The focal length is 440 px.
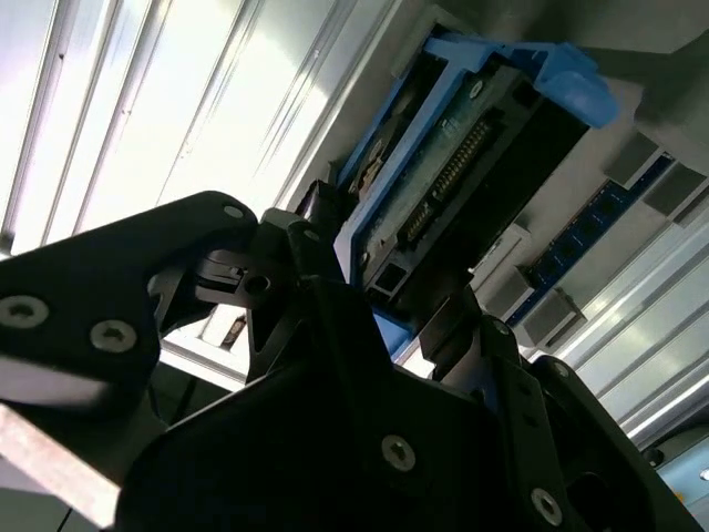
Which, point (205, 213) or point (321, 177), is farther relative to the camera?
point (321, 177)

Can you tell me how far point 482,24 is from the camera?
22.1 centimetres

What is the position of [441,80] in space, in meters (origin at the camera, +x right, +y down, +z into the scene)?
(0.028, -0.058, 0.139)

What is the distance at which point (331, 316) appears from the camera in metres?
0.084

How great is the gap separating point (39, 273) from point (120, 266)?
0.012 m

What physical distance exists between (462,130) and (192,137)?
0.630 ft

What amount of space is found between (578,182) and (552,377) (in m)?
0.188

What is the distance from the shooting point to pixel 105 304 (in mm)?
68

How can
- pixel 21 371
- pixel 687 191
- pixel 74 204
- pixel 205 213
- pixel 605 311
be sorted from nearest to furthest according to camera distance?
1. pixel 21 371
2. pixel 205 213
3. pixel 687 191
4. pixel 74 204
5. pixel 605 311

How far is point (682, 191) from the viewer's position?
0.244 meters

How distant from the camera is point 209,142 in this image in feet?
0.843

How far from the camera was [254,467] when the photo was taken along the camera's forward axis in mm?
61

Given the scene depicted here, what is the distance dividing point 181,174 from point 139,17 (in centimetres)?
8.5

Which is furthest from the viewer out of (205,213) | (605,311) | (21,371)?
(605,311)

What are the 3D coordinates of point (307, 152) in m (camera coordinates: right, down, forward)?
(-0.027, -0.066, 0.260)

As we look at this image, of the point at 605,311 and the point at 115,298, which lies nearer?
the point at 115,298

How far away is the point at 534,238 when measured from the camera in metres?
0.278

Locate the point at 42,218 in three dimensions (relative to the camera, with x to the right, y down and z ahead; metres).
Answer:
(-0.200, -0.029, 0.281)

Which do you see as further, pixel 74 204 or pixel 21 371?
pixel 74 204

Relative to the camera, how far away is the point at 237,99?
24.5 centimetres

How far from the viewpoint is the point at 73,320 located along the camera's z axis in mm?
63

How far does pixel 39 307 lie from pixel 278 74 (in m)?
0.207
